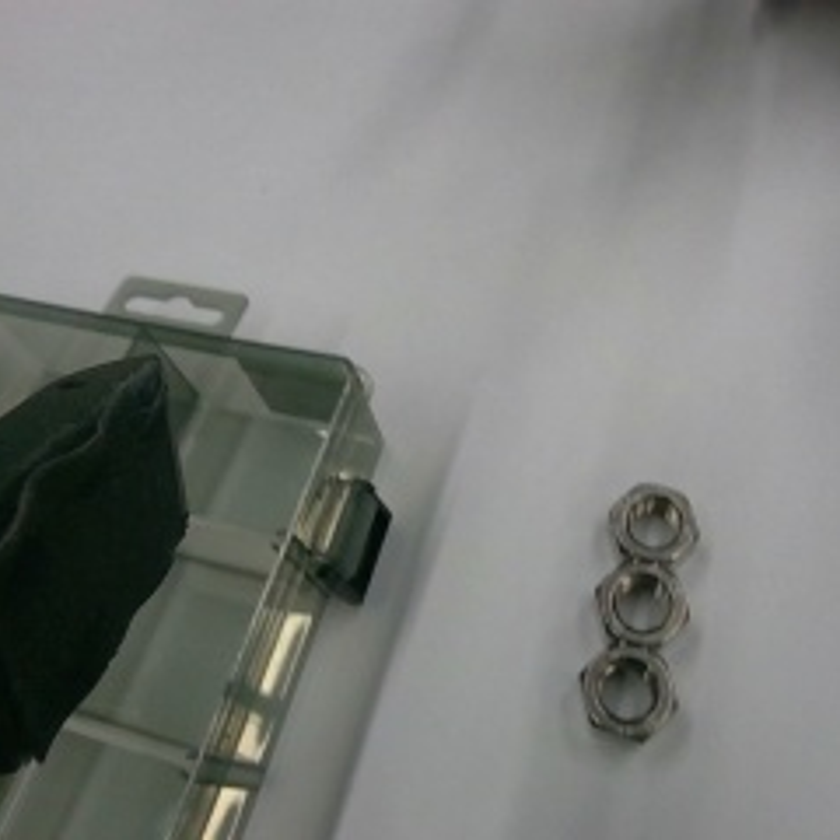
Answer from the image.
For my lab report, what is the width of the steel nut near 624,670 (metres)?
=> 0.021m or so.
